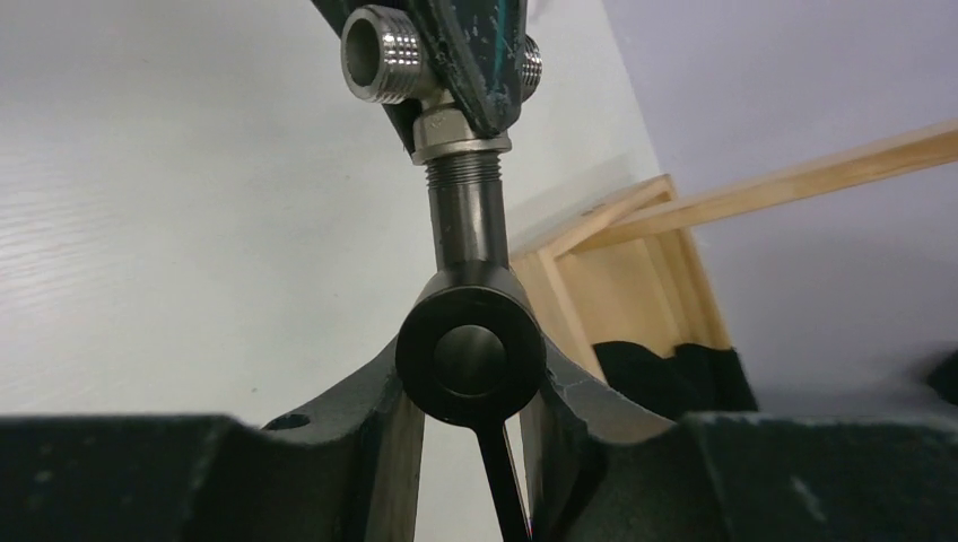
With respect to the fingers, the threaded fitting @ column 388, row 72 is located on the left.
The dark threaded pipe @ column 463, row 177 lies roughly 2.0 inches from the fingertips.
Depth-wise, along the approach, the threaded fitting @ column 388, row 72 lies in front of the fingers by 0.7 inches.
